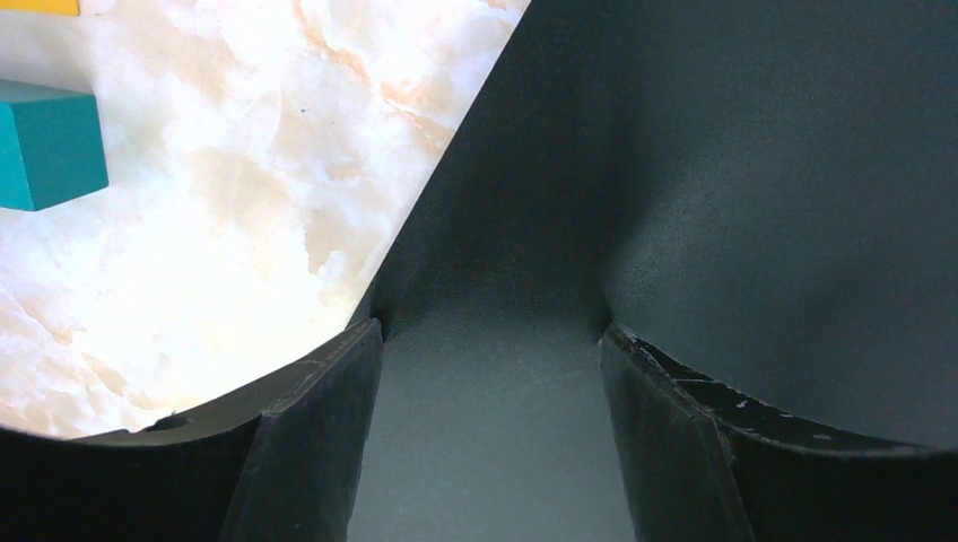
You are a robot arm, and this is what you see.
side shift to align with the teal block seen at (x=45, y=140):
left by 0.10 m
